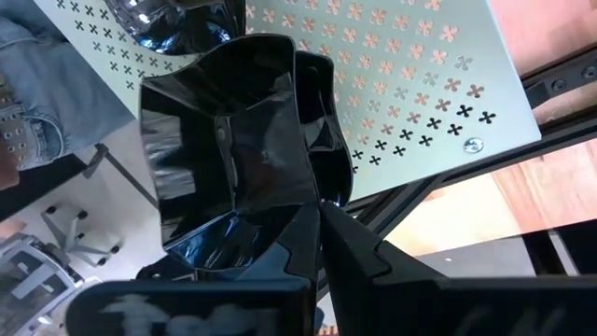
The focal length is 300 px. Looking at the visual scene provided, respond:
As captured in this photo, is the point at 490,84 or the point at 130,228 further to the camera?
the point at 130,228

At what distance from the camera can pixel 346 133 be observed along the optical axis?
7.40 inches

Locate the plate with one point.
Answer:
[224,140]

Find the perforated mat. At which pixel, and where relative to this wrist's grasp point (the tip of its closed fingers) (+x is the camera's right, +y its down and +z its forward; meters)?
(410, 75), offset (0.048, -0.066, 0.048)

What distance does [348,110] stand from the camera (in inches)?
7.06

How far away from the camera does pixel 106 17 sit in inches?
7.71

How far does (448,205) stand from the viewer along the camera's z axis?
368 mm

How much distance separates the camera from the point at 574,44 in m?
0.246

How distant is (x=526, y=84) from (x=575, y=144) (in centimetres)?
7.5

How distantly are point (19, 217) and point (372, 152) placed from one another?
3298mm

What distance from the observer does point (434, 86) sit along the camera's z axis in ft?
0.514

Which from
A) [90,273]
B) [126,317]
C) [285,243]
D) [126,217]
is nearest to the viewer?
[126,317]

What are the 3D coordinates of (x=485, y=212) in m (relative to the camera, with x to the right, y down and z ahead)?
(0.221, 0.055, 0.356)

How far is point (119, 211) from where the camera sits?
2.258 m

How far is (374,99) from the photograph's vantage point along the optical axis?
17.1 centimetres

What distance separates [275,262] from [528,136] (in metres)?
0.156

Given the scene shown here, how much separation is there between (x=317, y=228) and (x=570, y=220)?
0.385 m

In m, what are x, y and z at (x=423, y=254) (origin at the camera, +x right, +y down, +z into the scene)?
(0.176, 0.124, 0.426)

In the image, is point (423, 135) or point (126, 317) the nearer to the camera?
point (126, 317)
